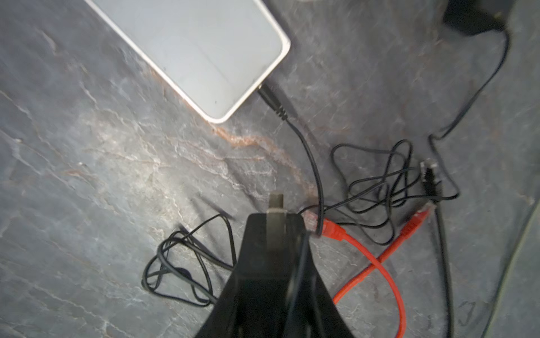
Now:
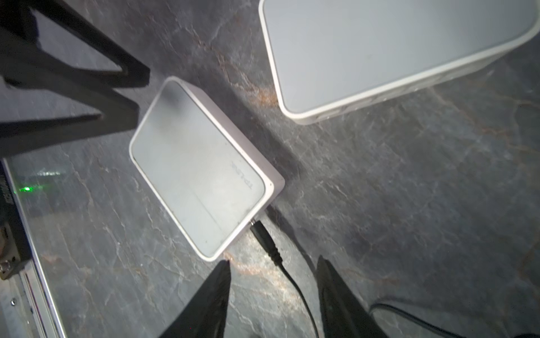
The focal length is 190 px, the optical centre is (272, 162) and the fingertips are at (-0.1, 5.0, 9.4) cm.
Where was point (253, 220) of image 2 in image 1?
[264, 81]
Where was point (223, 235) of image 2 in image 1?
[237, 94]
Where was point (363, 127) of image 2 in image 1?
[343, 13]
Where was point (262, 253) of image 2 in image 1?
[259, 122]
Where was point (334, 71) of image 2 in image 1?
out of view
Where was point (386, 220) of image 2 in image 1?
[349, 88]
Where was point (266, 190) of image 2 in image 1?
[283, 47]
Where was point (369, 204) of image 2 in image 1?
[340, 77]
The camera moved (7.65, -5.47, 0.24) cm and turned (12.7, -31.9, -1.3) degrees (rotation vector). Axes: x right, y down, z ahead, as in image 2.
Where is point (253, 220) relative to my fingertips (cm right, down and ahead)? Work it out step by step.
In image 1: (264, 81)
Lens distortion: small
Without the rotation = (264, 81) rotated by (-12.7, 31.9, 1.3) degrees = (378, 121)
Disparity in x = 378 - 253 = 125 px
Pixels from centre = 378 - 272 = 106 px
Depth = (focal length · move right - pixels from centre · move ahead) / disparity = (190 · 7.65 - 106 · 0.24) / 125 = (1453.5 - 25.44) / 125 = 1428.06 / 125 = 11.4 cm
Right of the camera ≈ -1.2 cm
Down from the camera ≈ 3.3 cm
Offset = (right, down, depth) - fingertips = (-1.2, 3.3, 11.4) - (-0.1, 5.0, 9.4) = (-1.1, -1.7, 2.0) cm
Between the fingers? no
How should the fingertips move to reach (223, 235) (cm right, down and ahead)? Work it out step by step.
In image 1: (237, 94)
Lens distortion: small
Without the rotation = (237, 94) rotated by (-12.7, 31.9, 1.3) degrees = (347, 138)
Disparity in x = 347 - 223 = 124 px
Pixels from centre = 347 - 272 = 75 px
Depth = (focal length · move right - pixels from centre · move ahead) / disparity = (190 · 7.65 - 75 · 0.24) / 124 = (1453.5 - 18) / 124 = 1435.5 / 124 = 11.6 cm
Right of the camera ≈ -3.0 cm
Down from the camera ≈ 4.1 cm
Offset = (right, down, depth) - fingertips = (-3.0, 4.1, 11.6) - (-0.1, 5.0, 9.4) = (-2.9, -0.9, 2.2) cm
Between the fingers? no
